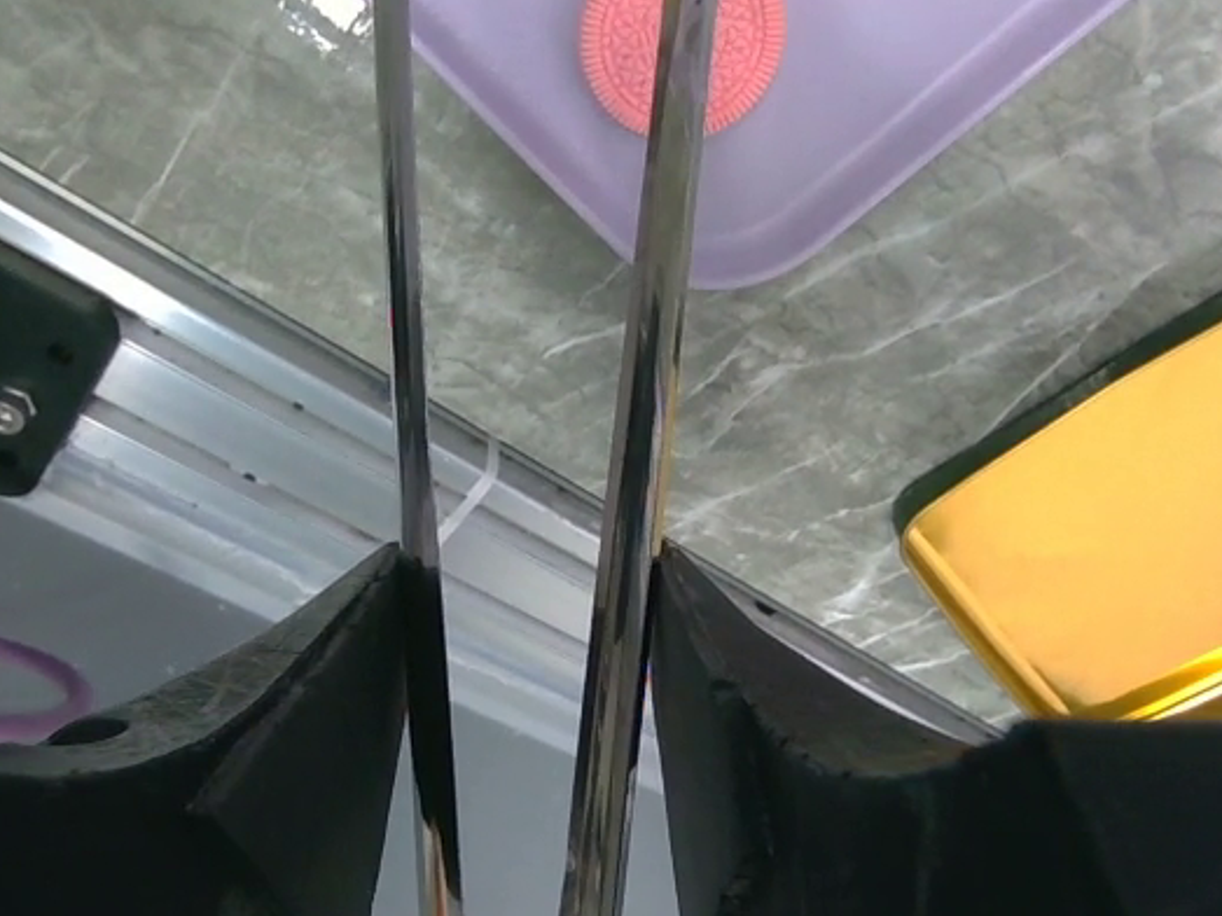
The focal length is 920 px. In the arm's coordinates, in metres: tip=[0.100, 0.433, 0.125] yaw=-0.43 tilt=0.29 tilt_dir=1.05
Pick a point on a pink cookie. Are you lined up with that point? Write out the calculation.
Pink cookie: pixel (748, 31)
Going straight down, the gripper lands at: (536, 293)
Offset right in the image ≈ 0.047 m
Offset up in the image ≈ 0.065 m
Image right, in the arm's axes = (cos(yaw), sin(yaw)) = (cos(-0.43), sin(-0.43)) = (0.909, -0.417)
Image up, in the arm's axes = (-sin(yaw), cos(yaw)) = (0.417, 0.909)
Move = offset right × image right + offset up × image up = 0.047 × (0.909, -0.417) + 0.065 × (0.417, 0.909) = (0.070, 0.039) m
Target = tip + move = (0.100, 0.433) + (0.070, 0.039) = (0.170, 0.472) m
Length of the move = √(0.070² + 0.039²) = 0.080 m
Lined up (within 0.02 m)? 0.080 ≥ 0.02, so no
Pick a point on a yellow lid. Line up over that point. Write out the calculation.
Yellow lid: pixel (1106, 531)
Going straight down, the gripper lands at: (536, 293)
Offset right in the image ≈ 0.182 m
Offset up in the image ≈ -0.088 m
Image right, in the arm's axes = (cos(yaw), sin(yaw)) = (cos(-0.43), sin(-0.43)) = (0.909, -0.417)
Image up, in the arm's axes = (-sin(yaw), cos(yaw)) = (0.417, 0.909)
Move = offset right × image right + offset up × image up = 0.182 × (0.909, -0.417) + (-0.088) × (0.417, 0.909) = (0.129, -0.156) m
Target = tip + move = (0.100, 0.433) + (0.129, -0.156) = (0.229, 0.277) m
Length of the move = √(0.129² + (-0.156)²) = 0.202 m
Lined up before the move (within 0.02 m)? 0.202 ≥ 0.02, so no
